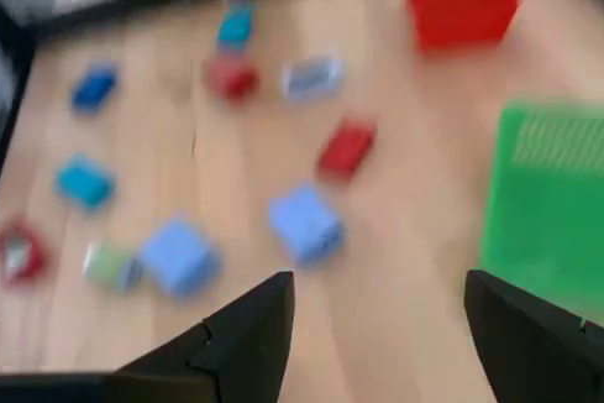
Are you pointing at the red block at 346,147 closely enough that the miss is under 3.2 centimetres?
Yes.
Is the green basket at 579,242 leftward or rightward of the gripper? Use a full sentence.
Relative to the end effector, the green basket at 579,242 falls on the right.
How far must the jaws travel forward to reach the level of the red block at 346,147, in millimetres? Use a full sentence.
In the pointing direction, the distance still to close between the jaws and the red block at 346,147 is 261 millimetres.
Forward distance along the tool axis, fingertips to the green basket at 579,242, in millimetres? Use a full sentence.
Moving straight along its axis, the tool tip reaches the level of the green basket at 579,242 after 167 millimetres.
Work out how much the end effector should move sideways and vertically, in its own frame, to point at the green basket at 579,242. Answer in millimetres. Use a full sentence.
In the gripper's own frame, pointing the fingers straight at the green basket at 579,242 calls for a shift of 157 millimetres right and 61 millimetres down.
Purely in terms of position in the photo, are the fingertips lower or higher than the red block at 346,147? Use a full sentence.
The fingertips are lower in the photo.
